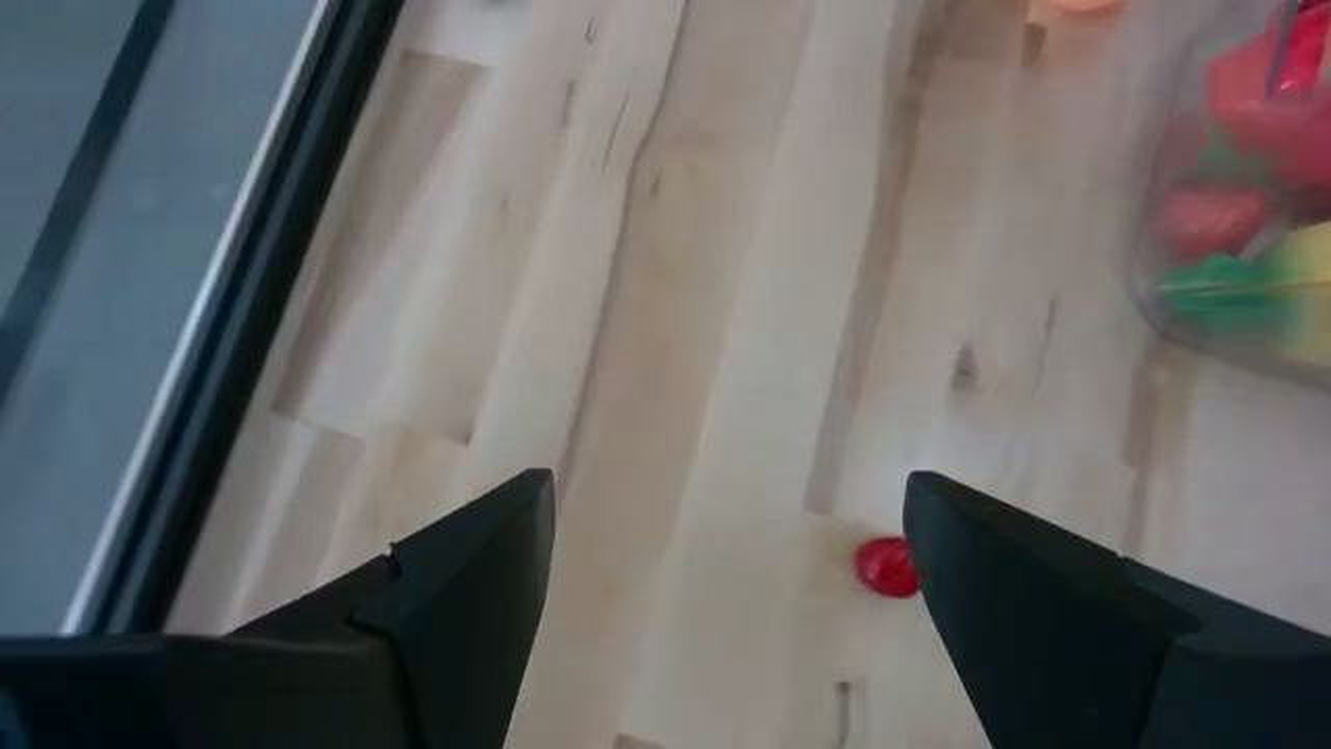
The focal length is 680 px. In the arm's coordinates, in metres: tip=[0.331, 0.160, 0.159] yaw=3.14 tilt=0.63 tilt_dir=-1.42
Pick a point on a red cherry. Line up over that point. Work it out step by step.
Red cherry: at (884, 569)
Going straight down, the gripper lands at: (744, 538)
Offset right in the picture ≈ 0.049 m
Offset up in the picture ≈ -0.012 m
Picture right, in the arm's axes = (cos(yaw), sin(yaw)) = (cos(3.14), sin(3.14)) = (-1.000, 0.002)
Picture up, in the arm's axes = (-sin(yaw), cos(yaw)) = (-0.002, -1.000)
Move = offset right × picture right + offset up × picture up = 0.049 × (-1.000, 0.002) + (-0.012) × (-0.002, -1.000) = (-0.049, 0.012) m
Goal = tip + move = (0.331, 0.160) + (-0.049, 0.012) = (0.282, 0.172) m
Length of the move = √((-0.049)² + 0.012²) = 0.050 m
Lined up before moving (within 0.02 m)? 0.050 ≥ 0.02, so no
